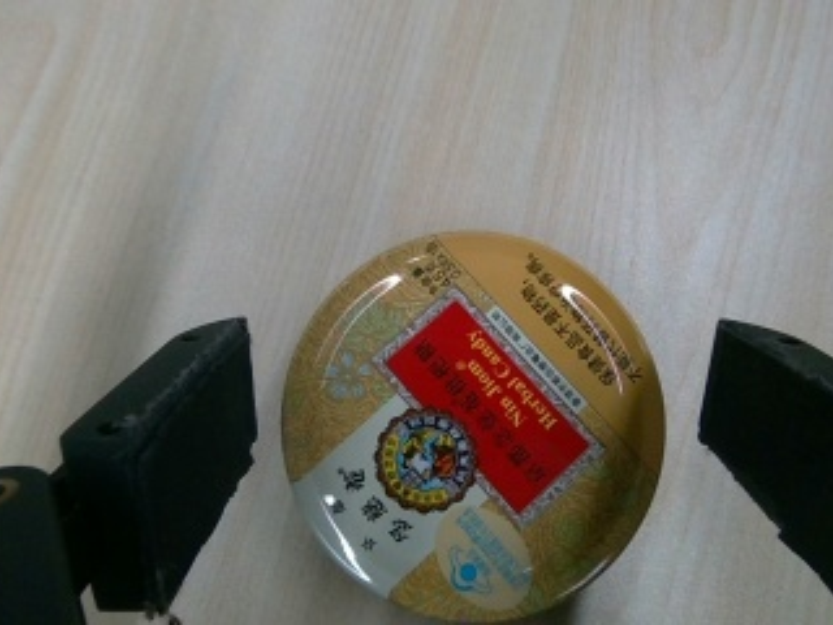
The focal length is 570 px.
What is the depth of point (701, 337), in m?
0.131
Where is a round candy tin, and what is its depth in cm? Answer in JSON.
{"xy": [472, 402], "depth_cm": 10.4}
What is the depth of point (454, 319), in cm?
10.6
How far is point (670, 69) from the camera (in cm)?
14.2
